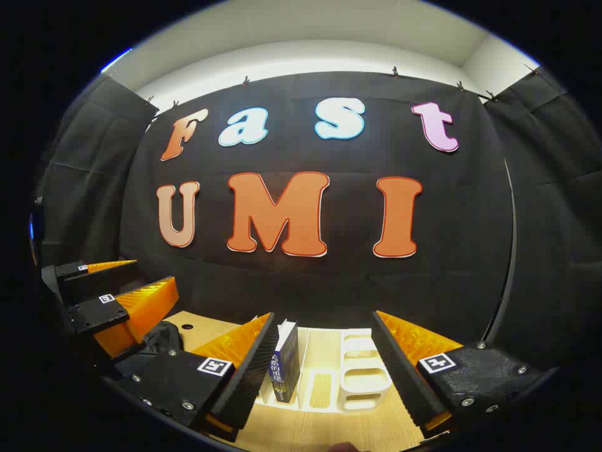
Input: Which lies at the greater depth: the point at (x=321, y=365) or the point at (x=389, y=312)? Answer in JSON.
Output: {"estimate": "point at (x=389, y=312)"}
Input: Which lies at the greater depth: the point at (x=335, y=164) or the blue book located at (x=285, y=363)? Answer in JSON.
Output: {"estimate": "point at (x=335, y=164)"}
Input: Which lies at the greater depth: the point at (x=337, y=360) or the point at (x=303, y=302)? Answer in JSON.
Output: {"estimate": "point at (x=303, y=302)"}
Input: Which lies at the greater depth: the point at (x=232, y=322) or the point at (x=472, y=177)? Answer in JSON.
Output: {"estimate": "point at (x=232, y=322)"}
